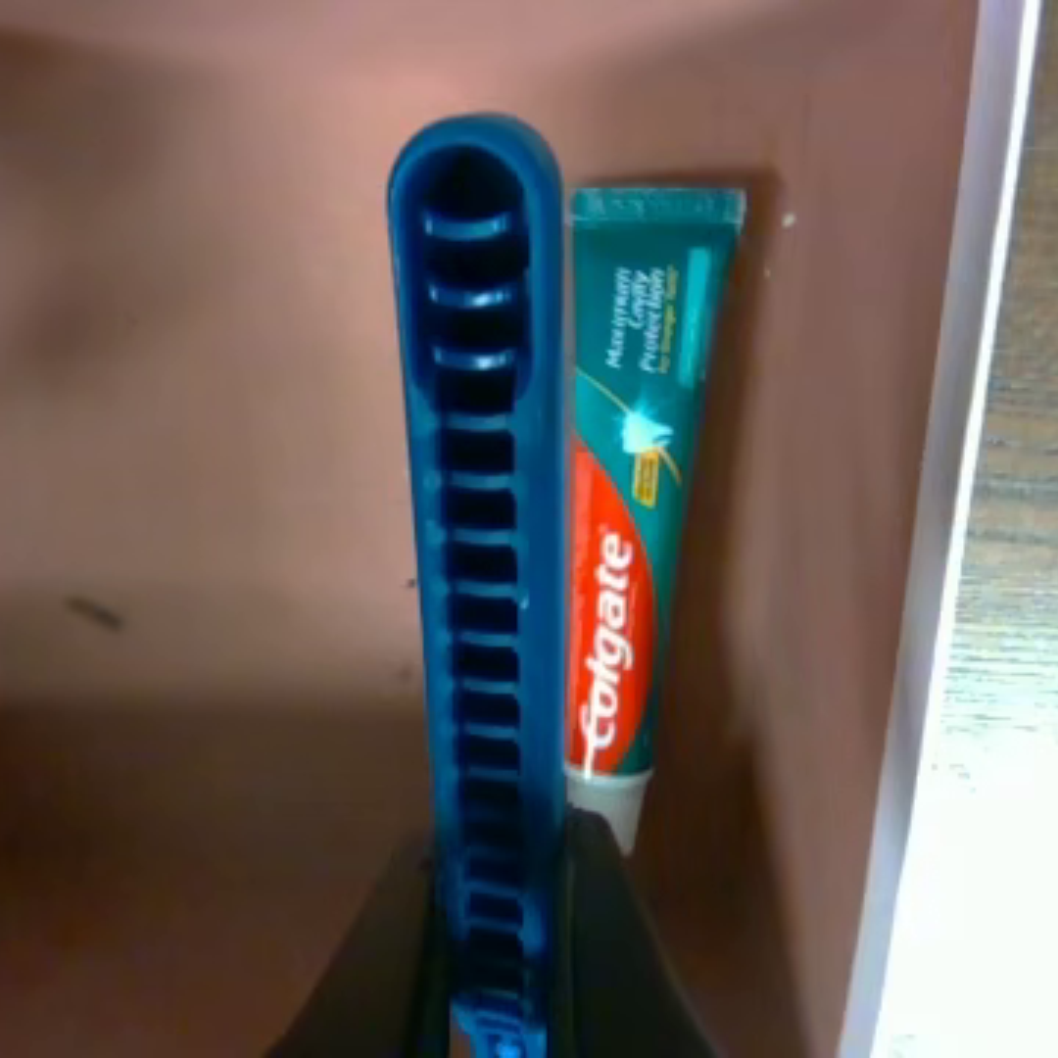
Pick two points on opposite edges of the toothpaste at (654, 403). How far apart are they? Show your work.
Actual size ~ 12.7 cm
Endpoints: (650, 774), (657, 189)
Size in the image = sqrt((657 - 650)**2 + (774 - 189)**2) = 585 px
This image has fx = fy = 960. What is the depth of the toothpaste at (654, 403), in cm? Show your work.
Distance = focal length * actual size / size in the image = 960 * 12.7 / 585 = 20.8 cm
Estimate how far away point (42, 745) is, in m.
0.25
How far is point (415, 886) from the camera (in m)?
0.08
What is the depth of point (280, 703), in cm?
23.8
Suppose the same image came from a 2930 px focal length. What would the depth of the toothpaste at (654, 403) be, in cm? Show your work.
Distance = focal length * actual size / size in the image = 2930 * 12.7 / 585 = 63.6 cm
